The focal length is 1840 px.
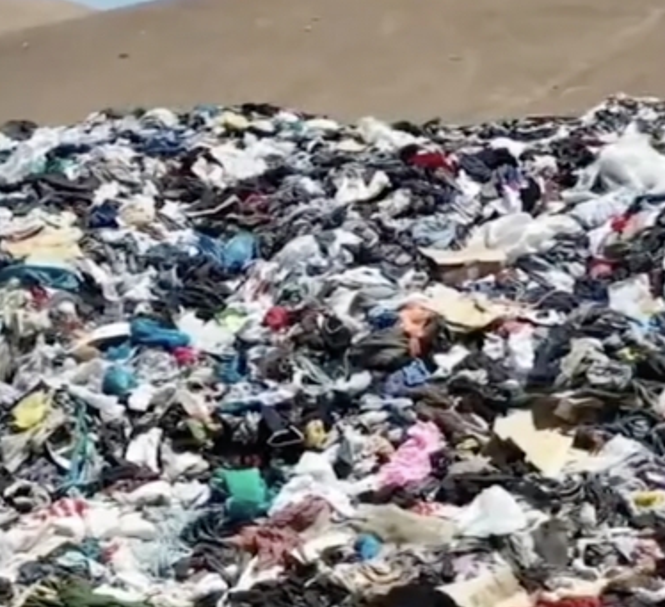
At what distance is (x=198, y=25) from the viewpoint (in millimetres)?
36763

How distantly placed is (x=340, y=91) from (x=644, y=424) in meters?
23.6

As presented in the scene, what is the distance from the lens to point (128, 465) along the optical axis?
28.7ft

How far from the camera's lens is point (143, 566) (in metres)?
7.83

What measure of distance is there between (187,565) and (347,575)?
84cm

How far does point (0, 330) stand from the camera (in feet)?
33.8

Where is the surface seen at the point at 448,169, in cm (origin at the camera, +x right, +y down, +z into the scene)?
(77, -88, 1211)

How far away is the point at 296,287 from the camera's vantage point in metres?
10.5

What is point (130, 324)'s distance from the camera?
10121 millimetres

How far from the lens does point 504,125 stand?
600 inches

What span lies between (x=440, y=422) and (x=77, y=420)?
1789 mm

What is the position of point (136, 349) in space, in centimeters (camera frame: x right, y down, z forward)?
(-106, 25, 991)

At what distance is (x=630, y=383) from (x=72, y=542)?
2.67 meters

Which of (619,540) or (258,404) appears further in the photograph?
(258,404)

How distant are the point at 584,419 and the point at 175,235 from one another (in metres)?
3.97

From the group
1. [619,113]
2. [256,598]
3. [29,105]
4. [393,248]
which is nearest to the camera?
[256,598]

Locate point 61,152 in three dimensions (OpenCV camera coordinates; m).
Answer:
(-1.99, -1.11, 13.53)

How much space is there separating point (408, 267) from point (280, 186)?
1985mm

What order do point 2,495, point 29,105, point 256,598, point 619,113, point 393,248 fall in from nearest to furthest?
1. point 256,598
2. point 2,495
3. point 393,248
4. point 619,113
5. point 29,105

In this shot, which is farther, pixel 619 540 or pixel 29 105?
pixel 29 105

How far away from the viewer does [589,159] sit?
39.6 feet

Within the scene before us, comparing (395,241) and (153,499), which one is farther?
(395,241)

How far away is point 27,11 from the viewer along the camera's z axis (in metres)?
80.0
